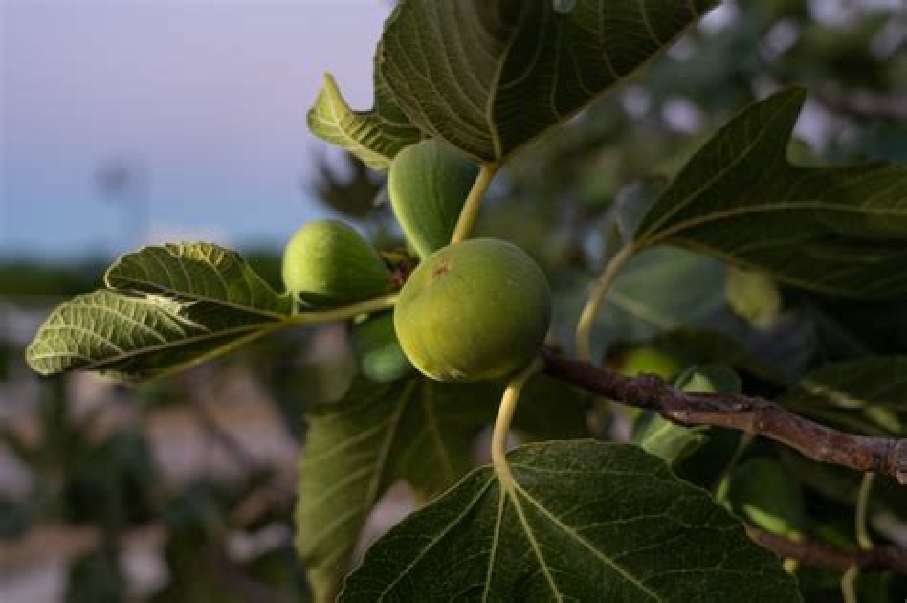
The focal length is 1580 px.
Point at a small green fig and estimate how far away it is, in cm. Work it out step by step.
Position in the image: (473, 311)
Edges: (400, 343), (546, 280)
Apparent size = √((546 - 400)² + (343 - 280)²) = 159 px
Actual size ≈ 4.0 cm
Distance = focal length · actual size / apparent size = 1580 · 4.0 / 159 = 39.7 cm
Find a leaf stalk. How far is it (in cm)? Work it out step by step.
Position in the image: (473, 203)
Edges: (452, 244), (492, 163)
Apparent size = √((492 - 452)² + (244 - 163)²) = 90 px
Actual size ≈ 2.5 cm
Distance = focal length · actual size / apparent size = 1580 · 2.5 / 90 = 43.9 cm
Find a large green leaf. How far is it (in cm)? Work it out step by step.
Position in the image: (159, 314)
Edges: (27, 349), (286, 295)
Apparent size = √((286 - 27)² + (349 - 295)²) = 265 px
Actual size ≈ 7.5 cm
Distance = focal length · actual size / apparent size = 1580 · 7.5 / 265 = 44.7 cm
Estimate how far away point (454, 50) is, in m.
0.400
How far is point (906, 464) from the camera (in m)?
0.380
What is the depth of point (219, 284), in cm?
44.2
